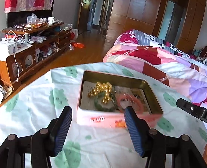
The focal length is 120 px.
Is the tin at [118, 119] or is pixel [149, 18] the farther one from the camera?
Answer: Pixel [149, 18] is farther.
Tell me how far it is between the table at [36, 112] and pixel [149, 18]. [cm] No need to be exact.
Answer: Roughly 323 cm in a straight line.
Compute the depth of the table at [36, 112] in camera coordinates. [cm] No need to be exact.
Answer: Maybe 22 cm.
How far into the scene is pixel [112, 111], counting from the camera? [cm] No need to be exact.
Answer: Its depth is about 27 cm.
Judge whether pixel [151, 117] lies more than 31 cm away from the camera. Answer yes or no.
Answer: no
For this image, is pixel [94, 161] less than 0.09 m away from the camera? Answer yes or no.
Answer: no
